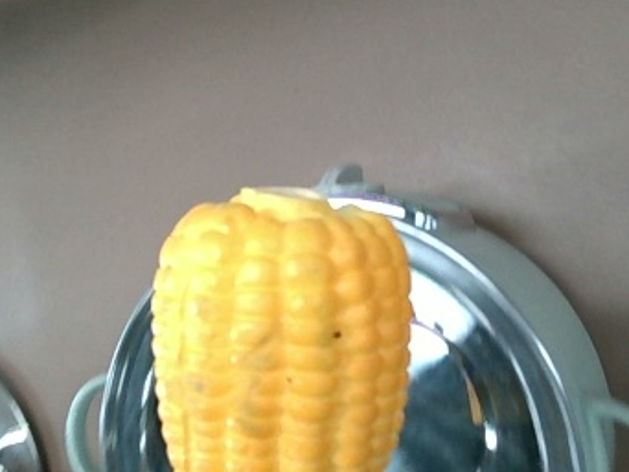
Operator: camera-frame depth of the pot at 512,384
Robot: 30.1 centimeters
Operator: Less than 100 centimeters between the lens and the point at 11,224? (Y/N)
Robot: Y
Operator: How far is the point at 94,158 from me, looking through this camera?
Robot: 55.6 centimeters
